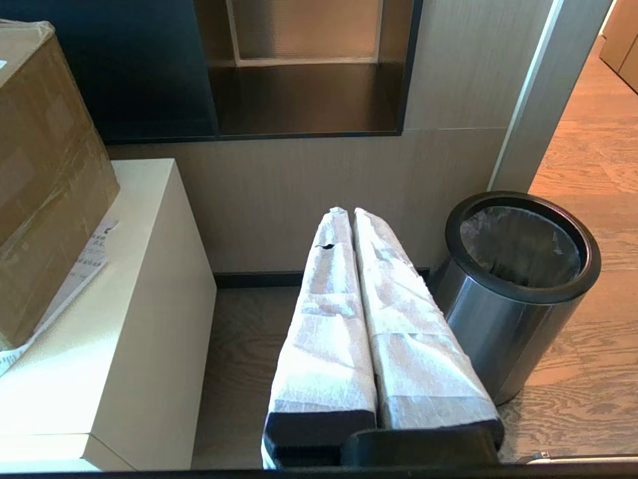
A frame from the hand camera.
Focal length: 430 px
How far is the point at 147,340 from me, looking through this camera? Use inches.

18.2 in

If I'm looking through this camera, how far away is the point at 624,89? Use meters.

1.556 m

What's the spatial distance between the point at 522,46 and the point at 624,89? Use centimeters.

131.0 cm

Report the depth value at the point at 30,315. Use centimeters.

38.8 cm

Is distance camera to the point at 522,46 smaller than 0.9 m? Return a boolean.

true

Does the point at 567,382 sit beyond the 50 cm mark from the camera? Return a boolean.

true

